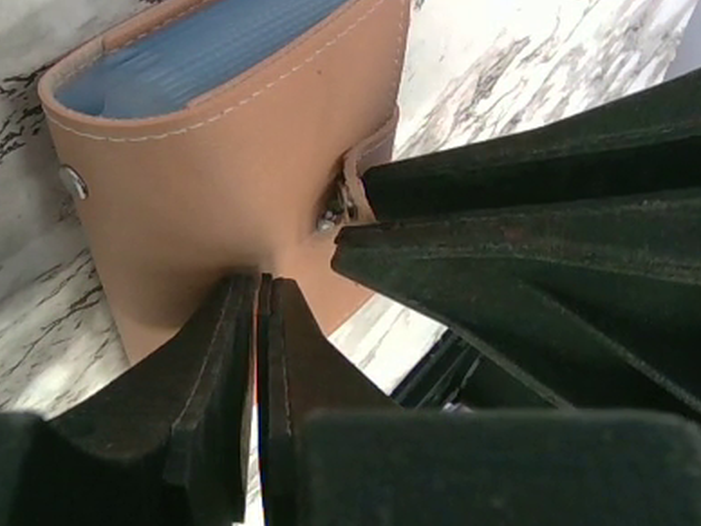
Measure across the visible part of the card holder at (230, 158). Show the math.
True size ≈ 7.0 cm
Opposite edges: (80, 216), (394, 102)
Apparent size = sqrt((394 - 80)^2 + (216 - 102)^2) = 334 px
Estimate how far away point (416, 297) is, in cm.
14.9
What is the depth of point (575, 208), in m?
0.123
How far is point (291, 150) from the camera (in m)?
0.130
